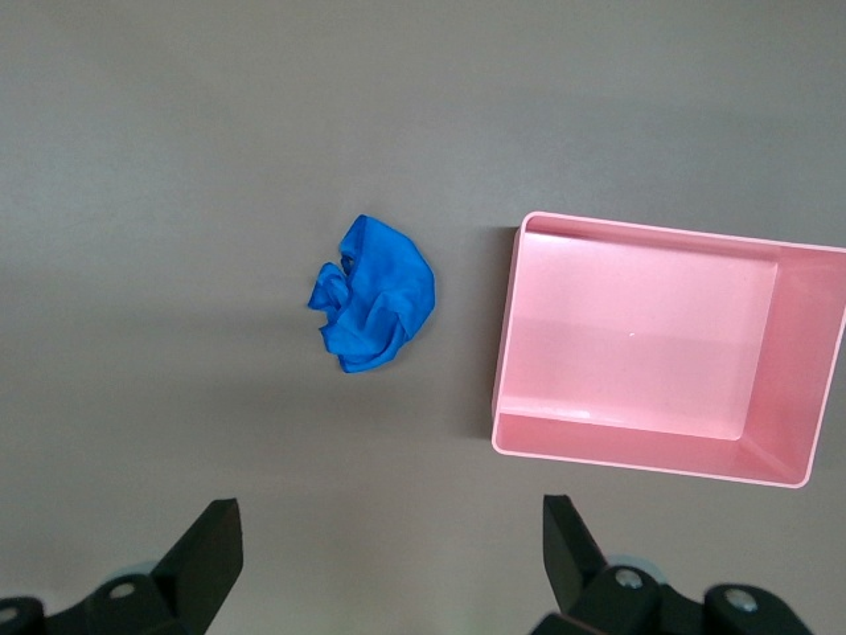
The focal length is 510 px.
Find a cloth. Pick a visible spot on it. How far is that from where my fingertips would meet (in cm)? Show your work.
Where the fingertips would meet: pixel (392, 505), depth: about 16.4 cm
Cloth: pixel (377, 303), depth: about 57.4 cm
Ahead = object depth - fingertip depth = 57.4 - 16.4 = 41.0 cm
Right of the fingertips: about -4.4 cm
Down from the fingertips: about -7.8 cm
Total distance = sqrt(ahead^2 + right^2 + down^2) = sqrt(41.0^2 + (-4.4)^2 + (-7.8)^2) = 42.0 cm
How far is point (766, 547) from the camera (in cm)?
63.1
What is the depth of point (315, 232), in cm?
59.4
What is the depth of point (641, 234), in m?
0.529
